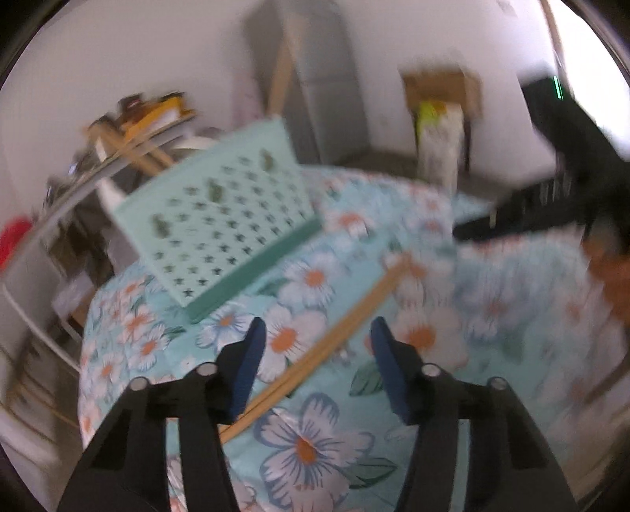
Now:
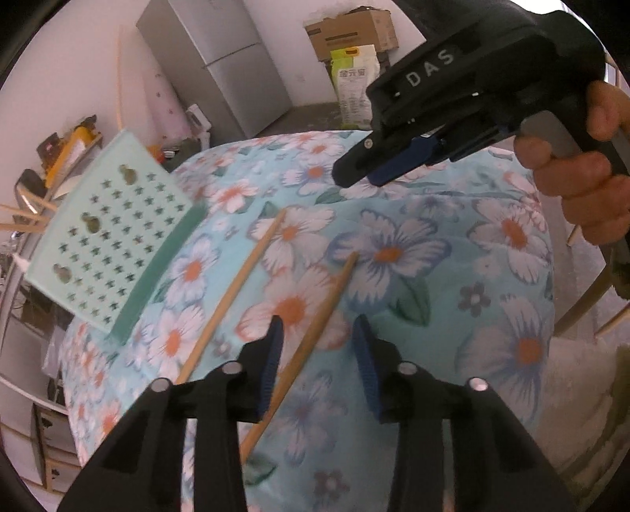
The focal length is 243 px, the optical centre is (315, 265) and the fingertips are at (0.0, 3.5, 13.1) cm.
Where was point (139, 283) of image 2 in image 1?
[237, 270]
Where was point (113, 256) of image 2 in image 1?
[223, 233]
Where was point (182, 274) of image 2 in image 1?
[303, 278]
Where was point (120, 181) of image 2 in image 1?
[257, 164]
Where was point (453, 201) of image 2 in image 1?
[540, 279]
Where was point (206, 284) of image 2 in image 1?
[332, 295]
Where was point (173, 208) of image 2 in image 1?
[296, 212]
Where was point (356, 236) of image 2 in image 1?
[474, 290]
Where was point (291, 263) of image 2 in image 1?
[422, 299]
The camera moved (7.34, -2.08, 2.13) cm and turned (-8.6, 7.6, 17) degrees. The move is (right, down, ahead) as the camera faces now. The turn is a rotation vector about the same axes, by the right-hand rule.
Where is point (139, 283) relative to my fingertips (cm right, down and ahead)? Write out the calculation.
Match in image 1: (237, 270)
Lens distortion: too large to triangulate
Depth by eye: about 20.2 cm
Right of the camera: about -18.1 cm
Down from the camera: about 1.9 cm
Offset = (right, down, depth) - fingertips = (-18.1, 1.9, 20.2) - (0.0, 3.5, 13.1) = (-18.1, -1.6, 7.1) cm
Between the fingers? no
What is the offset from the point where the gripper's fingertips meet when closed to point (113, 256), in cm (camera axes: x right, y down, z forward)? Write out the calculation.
Match in image 1: (223, 233)
Lens distortion: too large to triangulate
Depth by eye: about 17.4 cm
Right of the camera: about -19.6 cm
Down from the camera: about -0.9 cm
Offset = (right, down, depth) - fingertips = (-19.6, -0.9, 17.4) - (0.0, 3.5, 13.1) = (-19.6, -4.4, 4.3) cm
Between the fingers? no
